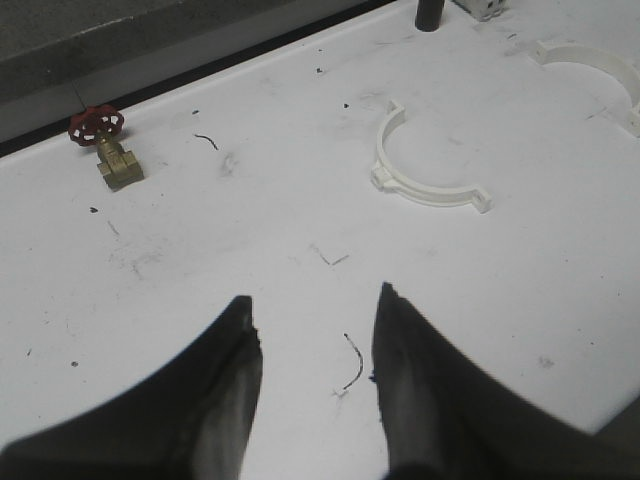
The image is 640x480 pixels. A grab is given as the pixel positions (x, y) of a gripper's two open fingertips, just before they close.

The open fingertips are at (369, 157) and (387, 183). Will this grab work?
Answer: No

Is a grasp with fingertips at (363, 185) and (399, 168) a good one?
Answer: Yes

